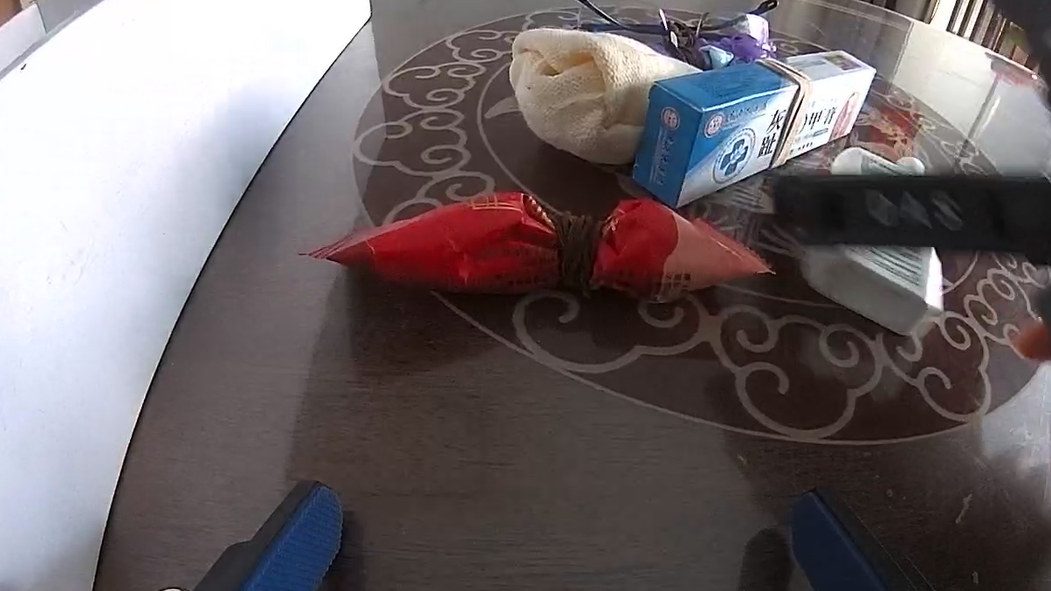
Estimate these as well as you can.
Turned a quarter turn clockwise, would the red twisted sweet wrapper at (497, 244) sit above the white bottle at (884, 284) in the picture? Format: JSON -> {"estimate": "yes"}
If this picture were rotated 180 degrees, would the white bottle at (884, 284) end up to the right or left of the red twisted sweet wrapper at (497, 244)? Format: JSON -> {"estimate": "left"}
